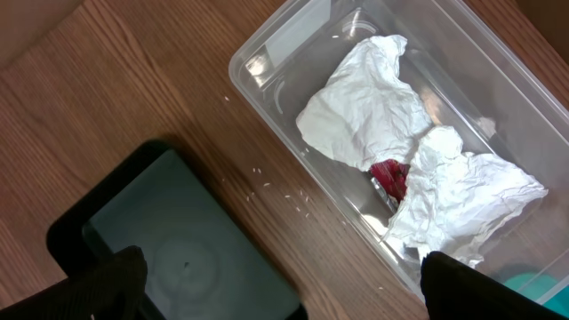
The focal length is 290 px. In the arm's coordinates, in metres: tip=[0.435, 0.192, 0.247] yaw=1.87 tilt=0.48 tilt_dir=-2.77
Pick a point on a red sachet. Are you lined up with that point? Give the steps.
Red sachet: pixel (389, 172)
Spot straight below the gripper: (292, 194)
Offset right in the picture ≈ 0.103 m
Offset up in the picture ≈ 0.030 m
Picture right, in the arm's axes = (cos(yaw), sin(yaw)) = (cos(1.87), sin(1.87)) = (-0.295, 0.956)
Picture up, in the arm's axes = (-sin(yaw), cos(yaw)) = (-0.956, -0.295)
Move = offset right × picture right + offset up × picture up = 0.103 × (-0.295, 0.956) + 0.030 × (-0.956, -0.295) = (-0.059, 0.090) m
Target = tip + move = (0.435, 0.192) + (-0.059, 0.090) = (0.376, 0.282) m
Distance to move = √((-0.059)² + 0.090²) = 0.108 m
Lined up (within 0.02 m)? 0.108 ≥ 0.02, so no
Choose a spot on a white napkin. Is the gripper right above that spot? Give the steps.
White napkin: pixel (364, 121)
Spot straight below the gripper: (292, 194)
Offset right in the picture ≈ 0.076 m
Offset up in the picture ≈ 0.082 m
Picture right, in the arm's axes = (cos(yaw), sin(yaw)) = (cos(1.87), sin(1.87)) = (-0.295, 0.956)
Picture up, in the arm's axes = (-sin(yaw), cos(yaw)) = (-0.956, -0.295)
Move = offset right × picture right + offset up × picture up = 0.076 × (-0.295, 0.956) + 0.082 × (-0.956, -0.295) = (-0.101, 0.048) m
Target = tip + move = (0.435, 0.192) + (-0.101, 0.048) = (0.334, 0.240) m
Distance to move = √((-0.101)² + 0.048²) = 0.112 m
Lined up (within 0.02 m)? 0.112 ≥ 0.02, so no
